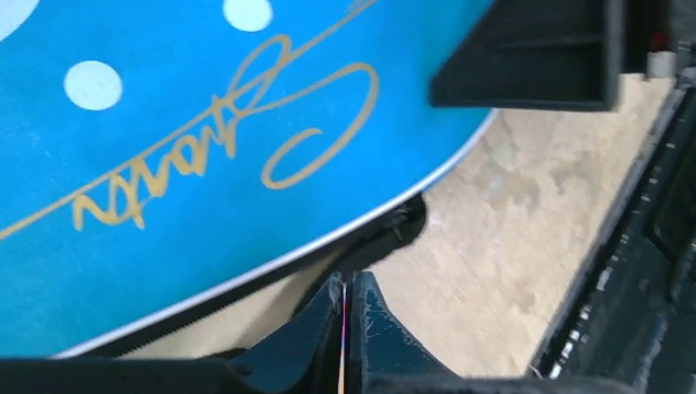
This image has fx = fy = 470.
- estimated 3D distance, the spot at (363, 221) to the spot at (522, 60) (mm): 92
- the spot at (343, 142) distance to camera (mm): 202
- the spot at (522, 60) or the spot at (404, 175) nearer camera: spot at (522, 60)
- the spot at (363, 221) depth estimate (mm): 207
